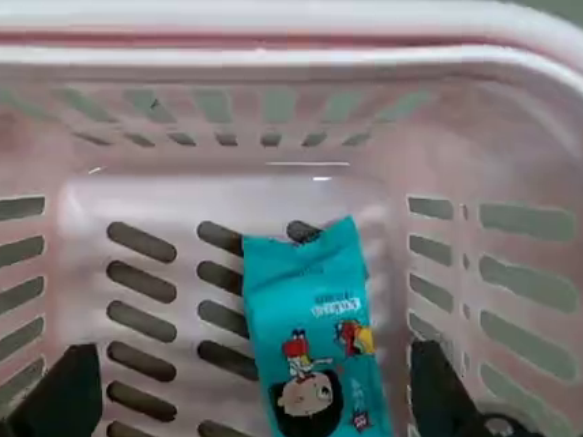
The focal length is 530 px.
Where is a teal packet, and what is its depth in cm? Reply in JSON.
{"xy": [307, 308], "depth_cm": 21.5}
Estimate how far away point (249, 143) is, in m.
0.217
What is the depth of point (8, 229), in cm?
19.3
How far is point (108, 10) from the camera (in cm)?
9.3
